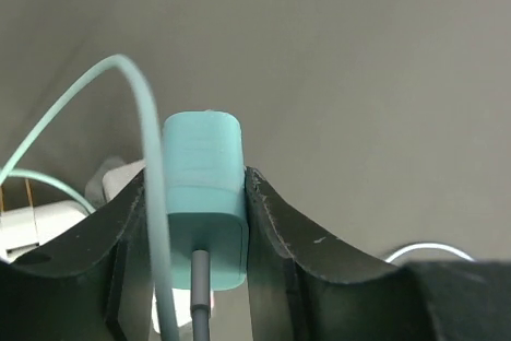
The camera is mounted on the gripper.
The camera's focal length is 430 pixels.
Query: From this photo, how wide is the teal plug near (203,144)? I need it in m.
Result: 0.022 m
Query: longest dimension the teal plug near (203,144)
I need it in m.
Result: 0.056 m
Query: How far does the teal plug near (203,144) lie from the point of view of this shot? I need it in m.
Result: 0.134 m
